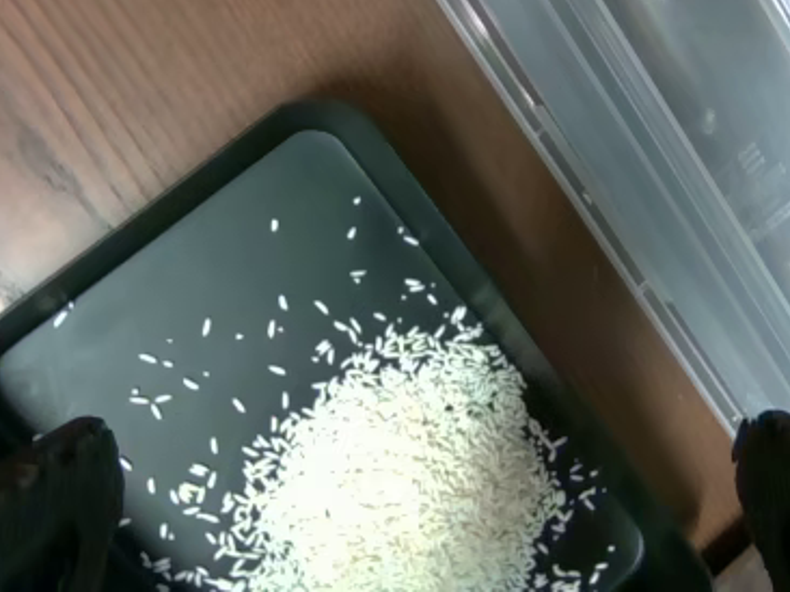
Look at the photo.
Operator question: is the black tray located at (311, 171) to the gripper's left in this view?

yes

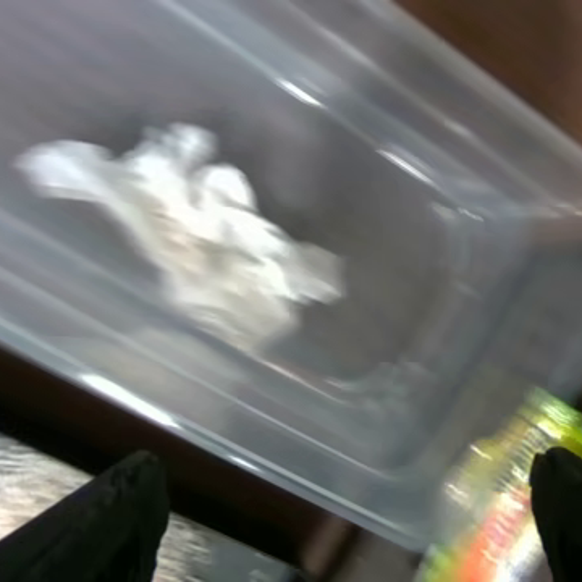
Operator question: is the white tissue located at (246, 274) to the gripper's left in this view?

yes

